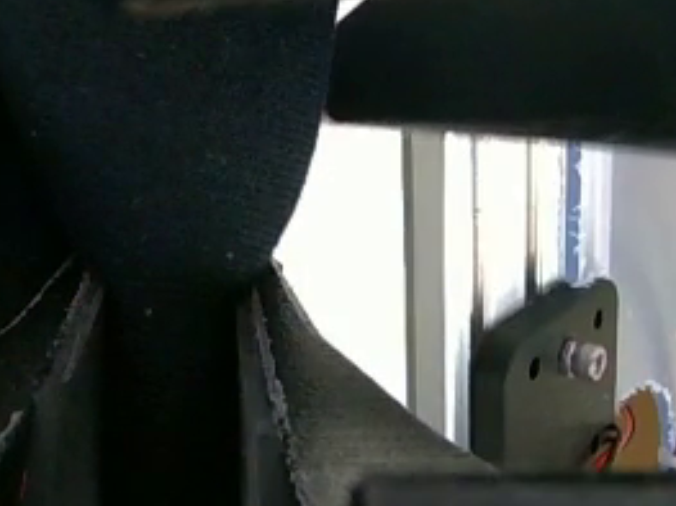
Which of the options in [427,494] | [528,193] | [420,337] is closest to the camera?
[427,494]

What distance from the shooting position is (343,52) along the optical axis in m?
0.153

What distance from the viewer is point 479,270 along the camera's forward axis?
0.265m

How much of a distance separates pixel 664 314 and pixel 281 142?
27.6 centimetres

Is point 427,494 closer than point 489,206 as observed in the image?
Yes

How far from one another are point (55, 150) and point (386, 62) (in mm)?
52

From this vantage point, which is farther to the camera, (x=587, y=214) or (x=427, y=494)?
(x=587, y=214)

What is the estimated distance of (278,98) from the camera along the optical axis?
0.416 ft

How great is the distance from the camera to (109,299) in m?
0.125

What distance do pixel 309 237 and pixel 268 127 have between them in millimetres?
80

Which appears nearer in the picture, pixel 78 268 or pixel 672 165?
pixel 78 268

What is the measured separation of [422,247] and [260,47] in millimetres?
126

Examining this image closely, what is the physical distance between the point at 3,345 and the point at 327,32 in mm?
59

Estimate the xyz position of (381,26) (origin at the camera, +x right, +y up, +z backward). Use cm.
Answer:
(0.7, 3.4, -15.1)

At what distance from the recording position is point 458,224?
0.828 feet

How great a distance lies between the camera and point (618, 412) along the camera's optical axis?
0.339m

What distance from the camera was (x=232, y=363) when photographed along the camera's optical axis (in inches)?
3.89

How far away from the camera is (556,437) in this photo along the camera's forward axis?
0.298 meters

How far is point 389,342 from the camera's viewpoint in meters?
0.238

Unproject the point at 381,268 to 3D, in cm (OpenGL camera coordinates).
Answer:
(0.9, -0.3, -23.0)

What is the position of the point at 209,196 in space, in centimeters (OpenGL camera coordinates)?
(-1.6, 0.7, -12.4)

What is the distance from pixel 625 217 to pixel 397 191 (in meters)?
0.125

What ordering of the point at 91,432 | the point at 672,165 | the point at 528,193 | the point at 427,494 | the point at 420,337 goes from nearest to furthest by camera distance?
1. the point at 427,494
2. the point at 91,432
3. the point at 420,337
4. the point at 528,193
5. the point at 672,165
